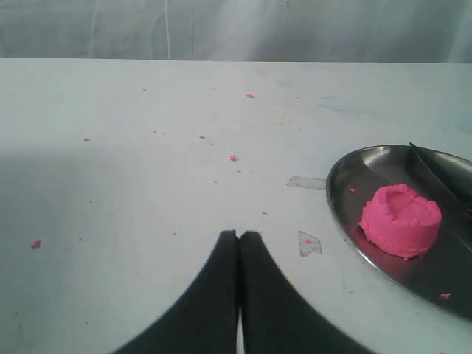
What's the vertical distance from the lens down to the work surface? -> Roughly 25 centimetres
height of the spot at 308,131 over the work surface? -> Roughly 0 centimetres
